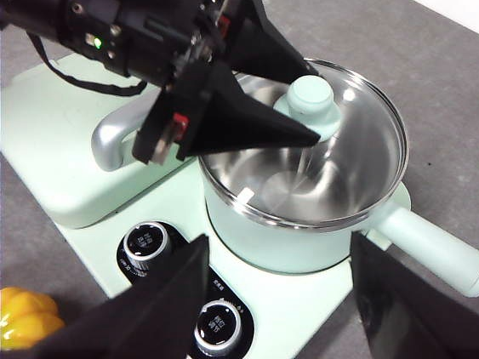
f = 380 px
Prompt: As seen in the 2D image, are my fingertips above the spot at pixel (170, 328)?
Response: yes

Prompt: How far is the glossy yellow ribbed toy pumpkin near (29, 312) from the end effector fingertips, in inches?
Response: 10.4 in

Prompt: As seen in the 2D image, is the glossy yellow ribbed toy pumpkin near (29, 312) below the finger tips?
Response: yes

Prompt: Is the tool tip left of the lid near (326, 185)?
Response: yes

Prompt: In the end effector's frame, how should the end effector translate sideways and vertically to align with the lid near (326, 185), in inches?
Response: right: 1.7 in; down: 3.2 in

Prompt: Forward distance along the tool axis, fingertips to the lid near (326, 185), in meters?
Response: 0.212 m

